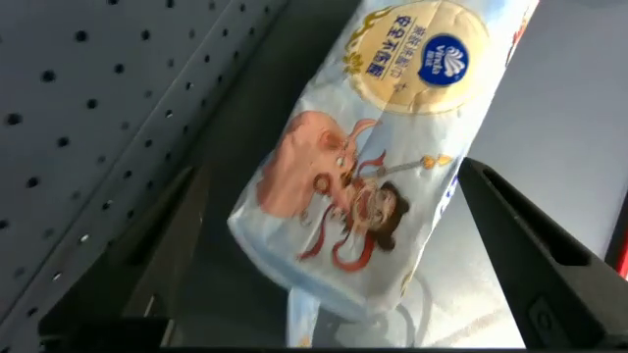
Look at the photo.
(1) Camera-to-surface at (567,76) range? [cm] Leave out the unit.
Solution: 21.2
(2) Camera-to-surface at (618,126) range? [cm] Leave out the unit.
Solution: 19.6
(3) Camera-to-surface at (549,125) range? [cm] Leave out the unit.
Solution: 20.4
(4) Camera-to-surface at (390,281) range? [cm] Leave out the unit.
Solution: 11.1
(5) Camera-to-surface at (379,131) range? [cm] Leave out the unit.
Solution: 12.6
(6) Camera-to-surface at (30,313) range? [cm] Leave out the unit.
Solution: 19.2
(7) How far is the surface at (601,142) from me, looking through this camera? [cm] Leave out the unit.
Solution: 19.5
